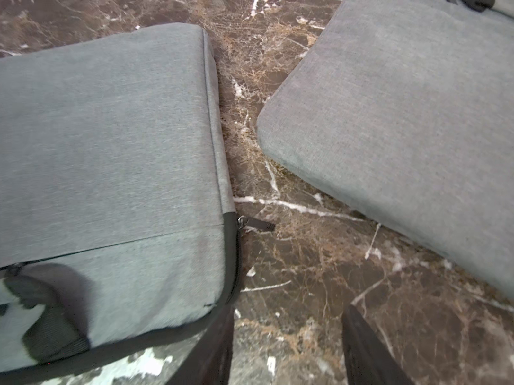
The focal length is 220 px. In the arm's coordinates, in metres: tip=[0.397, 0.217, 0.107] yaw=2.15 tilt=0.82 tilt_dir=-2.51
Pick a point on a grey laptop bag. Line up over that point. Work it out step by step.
Grey laptop bag: at (110, 250)
Going straight down, the gripper lands at: (293, 297)
Offset right in the image ≈ -0.144 m
Offset up in the image ≈ 0.033 m
Image right, in the arm's axes = (cos(yaw), sin(yaw)) = (cos(2.15), sin(2.15)) = (-0.547, 0.837)
Image up, in the arm's axes = (-sin(yaw), cos(yaw)) = (-0.837, -0.547)
Move = offset right × image right + offset up × image up = -0.144 × (-0.547, 0.837) + 0.033 × (-0.837, -0.547) = (0.051, -0.139) m
Goal = tip + move = (0.397, 0.217) + (0.051, -0.139) = (0.448, 0.078) m
Length of the move = √(0.051² + (-0.139)²) = 0.148 m
Lined up to begin with (within 0.02 m)? 0.148 ≥ 0.02, so no
